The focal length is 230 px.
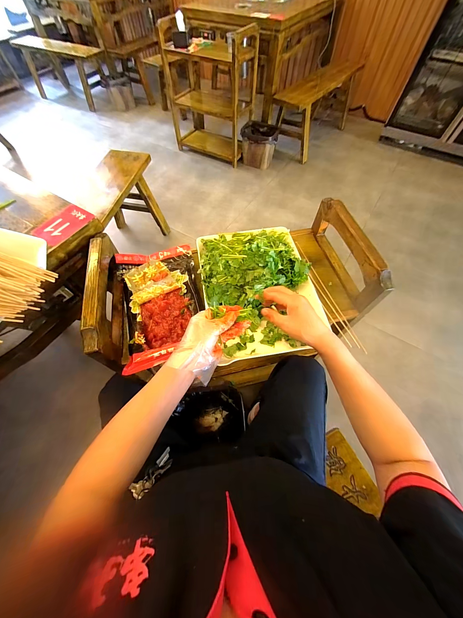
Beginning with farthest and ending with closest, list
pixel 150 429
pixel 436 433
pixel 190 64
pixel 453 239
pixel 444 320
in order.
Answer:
pixel 190 64
pixel 453 239
pixel 444 320
pixel 436 433
pixel 150 429

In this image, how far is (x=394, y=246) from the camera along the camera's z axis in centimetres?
125.7

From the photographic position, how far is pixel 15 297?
0.36 metres

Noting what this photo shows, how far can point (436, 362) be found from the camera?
0.97 metres

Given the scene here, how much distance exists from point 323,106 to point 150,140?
1616 mm

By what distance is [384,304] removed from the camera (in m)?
1.11

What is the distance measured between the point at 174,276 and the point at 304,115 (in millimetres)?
1674

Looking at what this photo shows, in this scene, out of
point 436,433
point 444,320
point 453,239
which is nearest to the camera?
point 436,433

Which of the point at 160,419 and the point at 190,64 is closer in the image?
the point at 160,419

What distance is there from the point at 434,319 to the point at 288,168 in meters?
1.43

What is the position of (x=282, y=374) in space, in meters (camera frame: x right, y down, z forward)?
(0.147, 0.186, 0.645)

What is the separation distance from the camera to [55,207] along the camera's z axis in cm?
52.1

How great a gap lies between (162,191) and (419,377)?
1.88 metres

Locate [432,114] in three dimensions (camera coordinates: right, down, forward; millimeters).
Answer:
(1385, -1341, 1556)

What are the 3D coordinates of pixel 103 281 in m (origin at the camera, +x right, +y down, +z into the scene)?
(-0.259, -0.056, 0.455)

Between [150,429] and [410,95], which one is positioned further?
[410,95]

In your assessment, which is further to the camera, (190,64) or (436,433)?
(190,64)

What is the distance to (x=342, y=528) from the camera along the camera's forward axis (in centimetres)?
21.4

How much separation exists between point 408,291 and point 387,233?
0.39 m

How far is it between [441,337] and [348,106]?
6.510 feet

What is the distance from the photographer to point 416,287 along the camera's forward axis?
3.698 feet

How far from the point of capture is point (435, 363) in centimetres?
97.0

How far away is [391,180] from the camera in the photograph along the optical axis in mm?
1587
